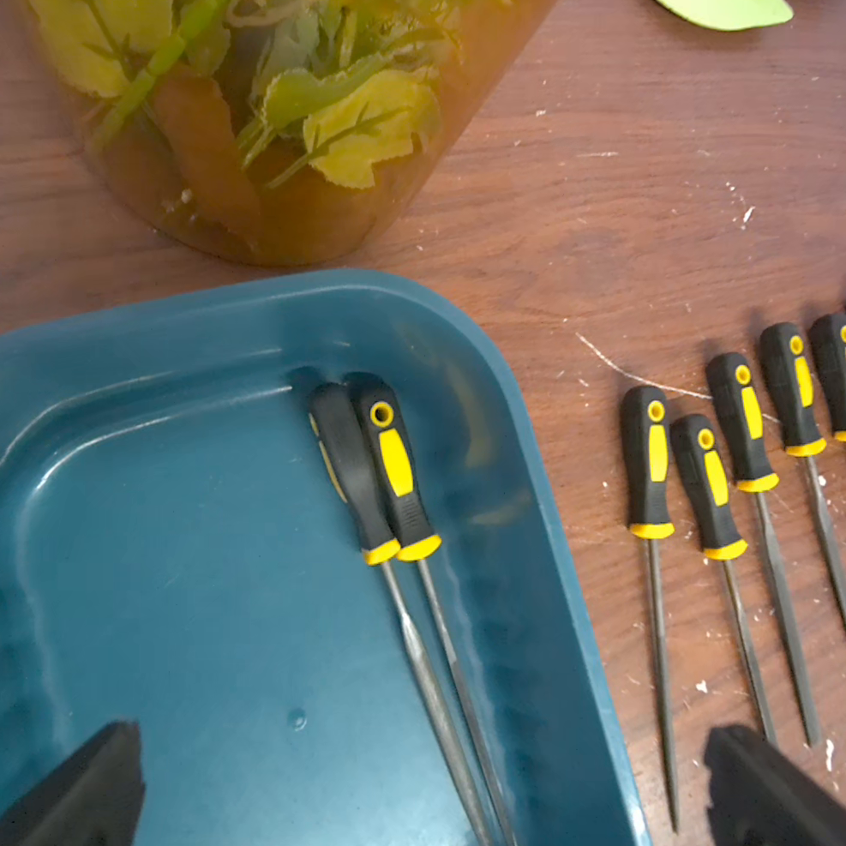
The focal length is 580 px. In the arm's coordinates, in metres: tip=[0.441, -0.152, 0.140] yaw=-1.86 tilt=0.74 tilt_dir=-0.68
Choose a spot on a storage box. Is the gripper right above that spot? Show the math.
Storage box: pixel (170, 563)
Where the gripper would land: (305, 626)
Gap right in the image ~ -0.046 m
Gap up in the image ~ 0.021 m
Image right, in the arm's axes = (cos(yaw), sin(yaw)) = (cos(-1.86), sin(-1.86)) = (-0.285, -0.958)
Image up, in the arm's axes = (-sin(yaw), cos(yaw)) = (0.958, -0.285)
Move = gap right * image right + gap up * image up = -0.046 * (-0.285, -0.958) + 0.021 * (0.958, -0.285) = (0.033, 0.038) m
Goal = tip + move = (0.441, -0.152) + (0.033, 0.038) = (0.474, -0.114) m
Distance to move = sqrt(0.033**2 + 0.038**2) = 0.050 m
Lined up (within 0.02 m)? 0.050 >= 0.02, so no
